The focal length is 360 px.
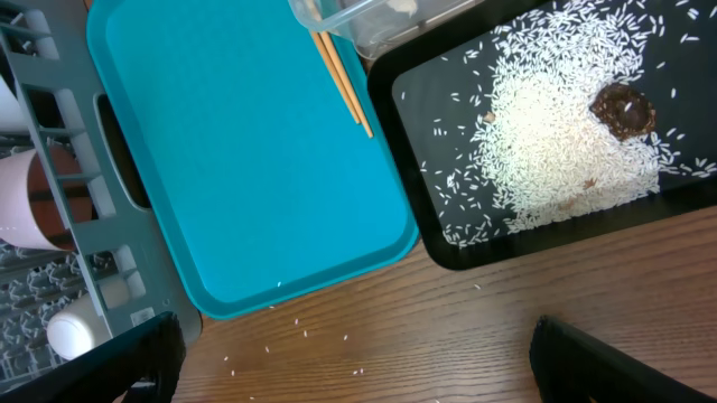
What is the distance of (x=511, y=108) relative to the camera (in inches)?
11.67

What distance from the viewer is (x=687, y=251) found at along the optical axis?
26.9 cm

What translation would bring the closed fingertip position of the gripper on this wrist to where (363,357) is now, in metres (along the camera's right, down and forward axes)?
(0.009, 0.130, 0.285)

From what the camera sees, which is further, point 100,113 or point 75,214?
point 100,113

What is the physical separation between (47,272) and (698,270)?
0.74 metres

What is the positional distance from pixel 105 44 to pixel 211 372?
0.43 meters

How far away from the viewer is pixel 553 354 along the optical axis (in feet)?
0.28

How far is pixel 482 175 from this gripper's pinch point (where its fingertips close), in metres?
0.25

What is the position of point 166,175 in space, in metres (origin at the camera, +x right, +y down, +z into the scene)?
(-0.230, -0.030, 0.441)

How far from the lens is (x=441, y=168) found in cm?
32.3

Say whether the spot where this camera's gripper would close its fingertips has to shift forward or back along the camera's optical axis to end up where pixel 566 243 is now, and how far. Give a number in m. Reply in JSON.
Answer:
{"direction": "forward", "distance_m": 0.185}

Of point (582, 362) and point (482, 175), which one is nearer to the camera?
point (582, 362)

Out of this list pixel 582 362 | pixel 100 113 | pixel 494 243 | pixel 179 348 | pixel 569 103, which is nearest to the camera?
pixel 582 362

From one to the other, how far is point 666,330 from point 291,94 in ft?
1.25

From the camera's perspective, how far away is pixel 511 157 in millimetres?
301

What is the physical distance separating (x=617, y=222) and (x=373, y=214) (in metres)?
0.20

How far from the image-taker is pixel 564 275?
301 mm

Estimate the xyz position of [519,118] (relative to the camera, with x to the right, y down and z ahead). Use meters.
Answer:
(0.134, -0.067, 0.295)

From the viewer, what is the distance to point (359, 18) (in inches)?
9.69

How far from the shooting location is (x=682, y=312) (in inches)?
10.83

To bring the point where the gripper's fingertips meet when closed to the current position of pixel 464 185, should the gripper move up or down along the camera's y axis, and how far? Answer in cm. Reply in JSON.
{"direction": "up", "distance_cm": 4.8}

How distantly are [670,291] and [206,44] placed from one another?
0.49 metres

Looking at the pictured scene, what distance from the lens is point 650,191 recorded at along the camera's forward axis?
26.9cm

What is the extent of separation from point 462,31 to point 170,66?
32.5 centimetres

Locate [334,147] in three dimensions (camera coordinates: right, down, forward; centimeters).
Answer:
(-2.1, -5.2, 35.9)

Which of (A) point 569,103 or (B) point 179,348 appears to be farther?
(A) point 569,103

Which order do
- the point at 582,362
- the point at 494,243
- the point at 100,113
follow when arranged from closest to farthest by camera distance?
the point at 582,362
the point at 494,243
the point at 100,113
